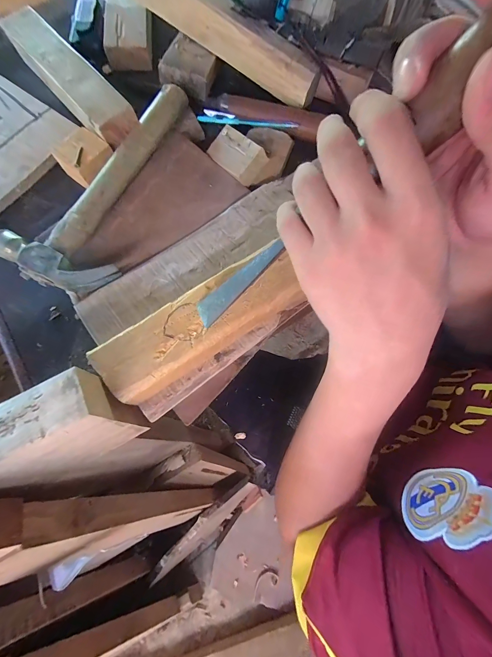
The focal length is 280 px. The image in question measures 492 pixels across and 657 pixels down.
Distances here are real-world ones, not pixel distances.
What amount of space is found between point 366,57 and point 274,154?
18.4cm

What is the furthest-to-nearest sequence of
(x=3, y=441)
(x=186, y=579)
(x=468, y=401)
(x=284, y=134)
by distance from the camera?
1. (x=186, y=579)
2. (x=284, y=134)
3. (x=468, y=401)
4. (x=3, y=441)

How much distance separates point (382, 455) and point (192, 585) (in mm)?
828

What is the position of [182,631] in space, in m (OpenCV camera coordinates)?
(-0.186, 0.880, 0.813)

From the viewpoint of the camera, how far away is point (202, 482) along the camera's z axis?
59.5cm

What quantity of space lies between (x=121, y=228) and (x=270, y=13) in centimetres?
31.2

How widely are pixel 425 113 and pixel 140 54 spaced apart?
1.460 ft

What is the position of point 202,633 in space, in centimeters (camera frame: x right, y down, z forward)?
(-12.4, 86.6, 79.3)

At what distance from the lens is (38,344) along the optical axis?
11.98 inches

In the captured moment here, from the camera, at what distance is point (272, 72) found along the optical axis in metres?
0.363

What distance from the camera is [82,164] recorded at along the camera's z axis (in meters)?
0.322

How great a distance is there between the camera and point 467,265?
211mm

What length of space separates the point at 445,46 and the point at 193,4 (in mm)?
373

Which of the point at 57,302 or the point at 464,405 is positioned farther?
the point at 57,302

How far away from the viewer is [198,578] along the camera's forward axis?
80.3cm

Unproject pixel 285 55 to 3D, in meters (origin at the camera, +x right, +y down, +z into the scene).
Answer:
(0.050, -0.342, 0.352)

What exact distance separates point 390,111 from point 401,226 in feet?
0.162

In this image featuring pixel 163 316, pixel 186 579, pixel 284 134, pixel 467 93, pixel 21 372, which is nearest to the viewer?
pixel 467 93

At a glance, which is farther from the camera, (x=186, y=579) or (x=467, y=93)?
(x=186, y=579)

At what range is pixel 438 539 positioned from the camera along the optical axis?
0.533ft

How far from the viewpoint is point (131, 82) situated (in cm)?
40.7

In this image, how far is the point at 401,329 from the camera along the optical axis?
0.497 ft

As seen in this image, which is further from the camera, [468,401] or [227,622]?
[227,622]
